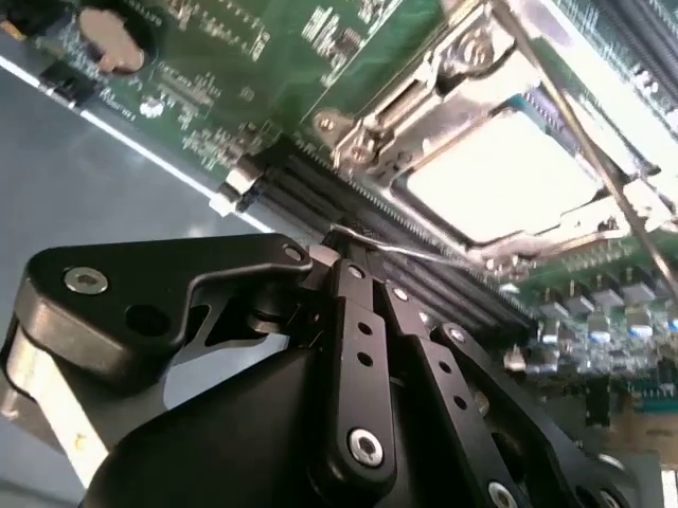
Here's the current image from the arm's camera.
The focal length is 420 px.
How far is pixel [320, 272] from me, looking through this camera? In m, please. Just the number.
0.120
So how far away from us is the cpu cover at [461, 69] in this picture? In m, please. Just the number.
0.099
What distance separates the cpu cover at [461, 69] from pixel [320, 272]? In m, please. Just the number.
0.064
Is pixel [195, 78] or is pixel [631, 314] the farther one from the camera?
pixel [631, 314]
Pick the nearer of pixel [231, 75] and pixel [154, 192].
pixel [231, 75]
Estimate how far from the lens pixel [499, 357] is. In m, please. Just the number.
0.196
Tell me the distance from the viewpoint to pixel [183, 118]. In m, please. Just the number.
0.153
